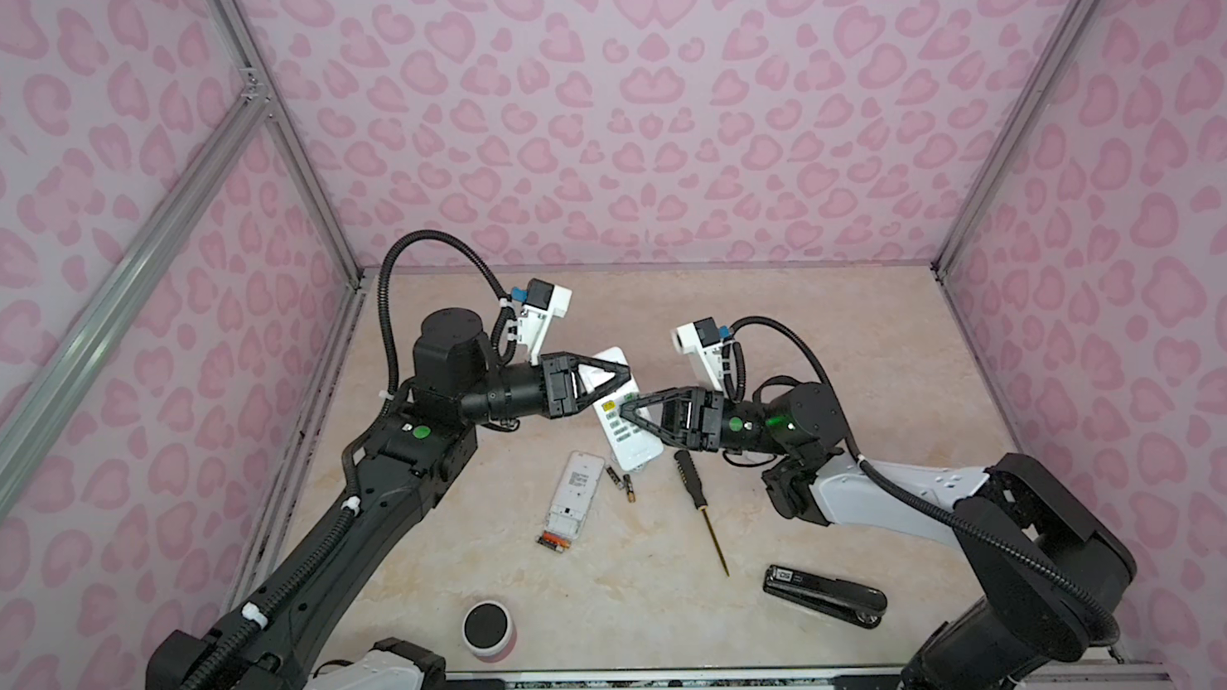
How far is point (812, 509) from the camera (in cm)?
66.4
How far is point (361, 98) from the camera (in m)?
0.982
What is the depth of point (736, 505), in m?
0.922
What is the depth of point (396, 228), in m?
1.182
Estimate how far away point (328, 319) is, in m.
1.188
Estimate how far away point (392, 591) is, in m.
0.844
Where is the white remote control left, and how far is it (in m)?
(579, 481), 0.923 m
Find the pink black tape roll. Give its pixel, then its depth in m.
(488, 629), 0.766 m
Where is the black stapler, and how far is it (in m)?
(862, 605), 0.794 m
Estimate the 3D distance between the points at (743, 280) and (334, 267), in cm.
79.8
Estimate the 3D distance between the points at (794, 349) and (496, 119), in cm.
60.8
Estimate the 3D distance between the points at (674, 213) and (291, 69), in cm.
66.8
